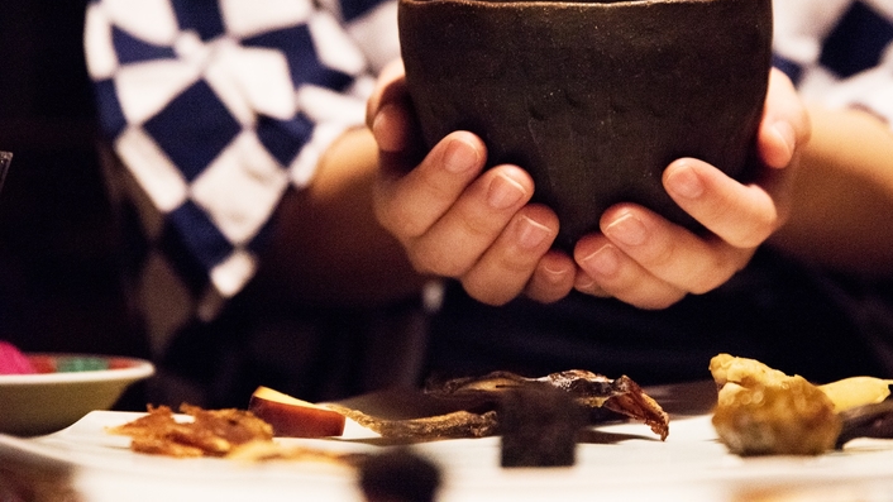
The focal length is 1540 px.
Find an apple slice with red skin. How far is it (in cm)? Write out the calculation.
Pixel: (295, 415)
Endpoints: (249, 401), (343, 429)
Apparent size = √((343 - 249)² + (429 - 401)²) = 98 px
Physical size ≈ 3.2 cm
Depth = focal length · physical size / apparent size = 1540 · 3.2 / 98 = 50.3 cm
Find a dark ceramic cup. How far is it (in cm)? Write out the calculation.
Pixel: (593, 84)
Endpoints: (406, 68), (763, 94)
Apparent size = √((763 - 406)² + (94 - 68)²) = 358 px
Physical size ≈ 11.8 cm
Depth = focal length · physical size / apparent size = 1540 · 11.8 / 358 = 50.8 cm
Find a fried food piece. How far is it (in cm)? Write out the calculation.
Pixel: (194, 431)
Endpoints: (109, 433), (271, 429)
Apparent size = √((271 - 109)² + (433 - 429)²) = 162 px
Physical size ≈ 4.8 cm
Depth = focal length · physical size / apparent size = 1540 · 4.8 / 162 = 45.6 cm
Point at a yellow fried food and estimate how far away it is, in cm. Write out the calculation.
Pixel: (770, 410)
Endpoints: (711, 374), (836, 438)
Apparent size = √((836 - 711)² + (438 - 374)²) = 140 px
Physical size ≈ 4.2 cm
Depth = focal length · physical size / apparent size = 1540 · 4.2 / 140 = 46.2 cm
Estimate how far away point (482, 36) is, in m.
0.499
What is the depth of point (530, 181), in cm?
53.3
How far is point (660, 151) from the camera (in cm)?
51.9
